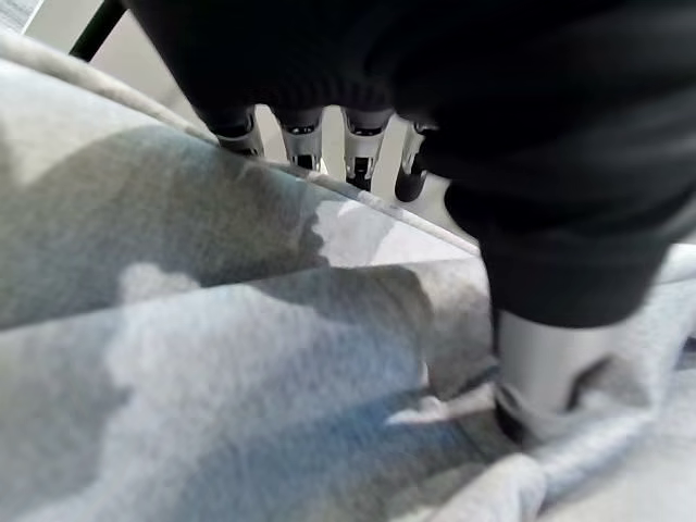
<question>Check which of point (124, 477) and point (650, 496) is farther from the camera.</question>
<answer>Point (124, 477).</answer>
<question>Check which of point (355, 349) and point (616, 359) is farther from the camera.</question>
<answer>Point (355, 349).</answer>
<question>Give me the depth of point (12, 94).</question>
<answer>4.2 inches.</answer>
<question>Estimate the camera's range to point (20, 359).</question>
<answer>4.5 inches.</answer>
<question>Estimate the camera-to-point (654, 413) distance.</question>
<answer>4.1 inches.</answer>
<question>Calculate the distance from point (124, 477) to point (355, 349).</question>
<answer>3.6 inches.</answer>
